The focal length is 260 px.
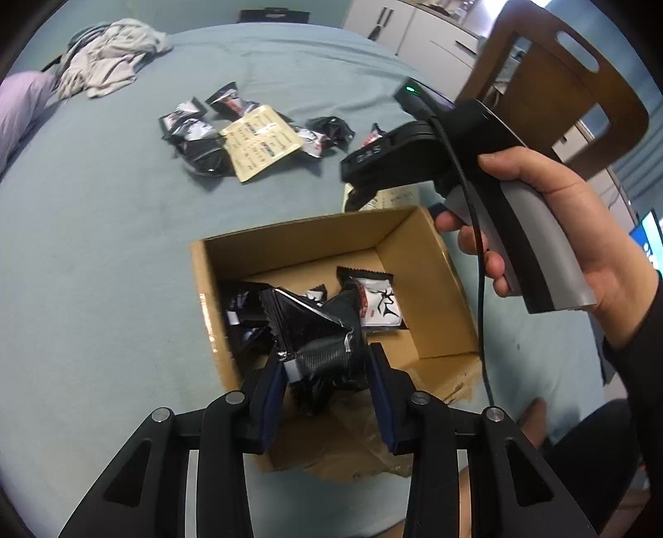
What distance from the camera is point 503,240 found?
11.6cm

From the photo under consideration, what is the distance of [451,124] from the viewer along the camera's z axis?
113 mm

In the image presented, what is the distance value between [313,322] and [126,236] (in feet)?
0.690

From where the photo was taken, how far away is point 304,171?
26.4cm

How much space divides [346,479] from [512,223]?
0.568ft

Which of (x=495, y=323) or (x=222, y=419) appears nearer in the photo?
(x=222, y=419)

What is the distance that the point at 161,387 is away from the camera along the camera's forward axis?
155 millimetres

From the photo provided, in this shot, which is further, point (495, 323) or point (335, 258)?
point (495, 323)

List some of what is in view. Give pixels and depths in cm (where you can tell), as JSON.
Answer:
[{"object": "wooden chair", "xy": [580, 95]}, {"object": "loose packets", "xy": [199, 133], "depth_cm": 21.4}, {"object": "crumpled black snack packet", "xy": [315, 331], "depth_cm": 10.3}, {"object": "open cardboard box", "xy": [419, 257], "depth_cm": 20.6}]

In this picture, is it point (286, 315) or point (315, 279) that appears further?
point (315, 279)

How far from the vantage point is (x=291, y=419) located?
0.169 metres

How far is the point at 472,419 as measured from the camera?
68mm

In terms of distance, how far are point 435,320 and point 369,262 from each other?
0.275 ft

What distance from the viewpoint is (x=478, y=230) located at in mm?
124

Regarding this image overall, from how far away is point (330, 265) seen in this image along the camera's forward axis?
0.758ft

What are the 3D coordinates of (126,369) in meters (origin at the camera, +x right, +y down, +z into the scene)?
(-0.162, 0.070, 0.149)

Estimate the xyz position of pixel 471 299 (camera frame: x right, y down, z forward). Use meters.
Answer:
(0.171, 0.019, 0.271)

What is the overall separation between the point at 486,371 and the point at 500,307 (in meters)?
0.093
